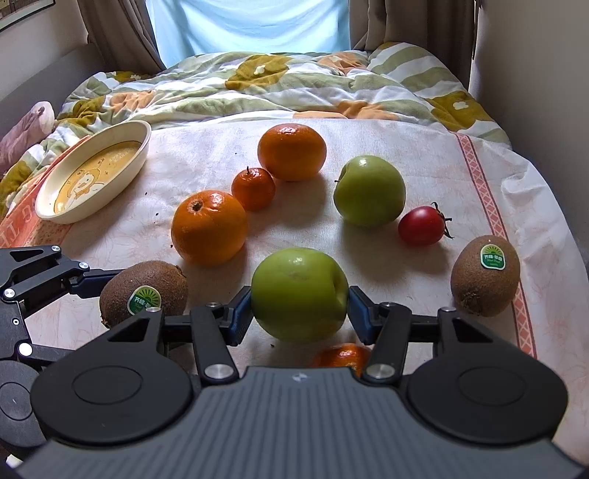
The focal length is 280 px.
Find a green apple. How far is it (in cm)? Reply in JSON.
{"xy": [299, 286], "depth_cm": 11.5}
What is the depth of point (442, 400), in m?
0.04
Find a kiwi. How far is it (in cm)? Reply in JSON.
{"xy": [485, 288], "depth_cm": 13.3}
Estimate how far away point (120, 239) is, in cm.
22.7
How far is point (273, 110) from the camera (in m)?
0.69
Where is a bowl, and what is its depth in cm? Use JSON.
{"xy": [101, 167], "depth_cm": 31.3}
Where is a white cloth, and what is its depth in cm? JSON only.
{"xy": [193, 158], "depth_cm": 30.0}
